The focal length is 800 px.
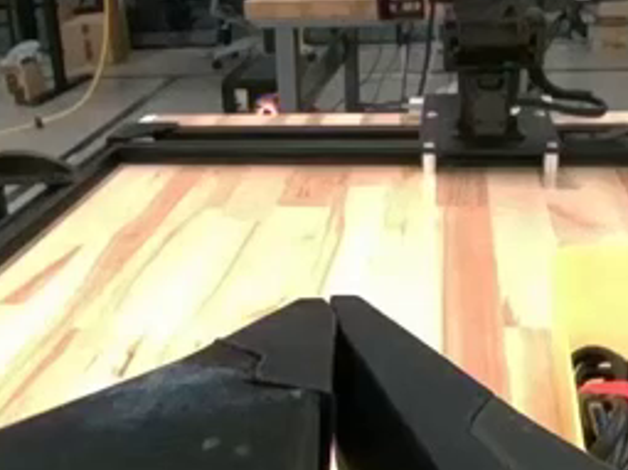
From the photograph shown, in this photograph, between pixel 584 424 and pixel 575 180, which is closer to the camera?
pixel 584 424

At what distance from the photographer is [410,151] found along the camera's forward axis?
76.5 cm

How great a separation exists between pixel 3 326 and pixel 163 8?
4569 millimetres

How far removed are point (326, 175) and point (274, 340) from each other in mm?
667

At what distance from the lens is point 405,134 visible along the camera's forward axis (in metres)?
0.81

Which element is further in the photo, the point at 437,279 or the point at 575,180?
the point at 575,180

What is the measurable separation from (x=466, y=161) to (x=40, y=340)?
42.3cm

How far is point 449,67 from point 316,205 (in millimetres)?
188

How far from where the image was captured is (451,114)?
80.7 cm

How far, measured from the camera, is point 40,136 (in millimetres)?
3659

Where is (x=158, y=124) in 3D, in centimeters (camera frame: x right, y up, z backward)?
(-17.4, 12.3, -87.1)

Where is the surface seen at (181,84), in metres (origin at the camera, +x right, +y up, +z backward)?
(-0.737, 0.826, -4.307)

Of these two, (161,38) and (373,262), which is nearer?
(373,262)

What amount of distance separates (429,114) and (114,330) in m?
0.43

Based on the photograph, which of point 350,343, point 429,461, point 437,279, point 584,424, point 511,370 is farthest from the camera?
point 437,279

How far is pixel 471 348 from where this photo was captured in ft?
1.53

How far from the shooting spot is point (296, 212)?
0.67 meters

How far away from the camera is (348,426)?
3.56 inches

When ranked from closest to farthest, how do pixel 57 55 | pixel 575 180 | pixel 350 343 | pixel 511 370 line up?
pixel 350 343
pixel 511 370
pixel 575 180
pixel 57 55

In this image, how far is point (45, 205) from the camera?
681mm

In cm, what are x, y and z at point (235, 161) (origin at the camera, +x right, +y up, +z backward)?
(-8.1, 7.5, -79.7)

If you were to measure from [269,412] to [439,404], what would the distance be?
0.72 inches

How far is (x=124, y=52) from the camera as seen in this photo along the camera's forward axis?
4.77 metres
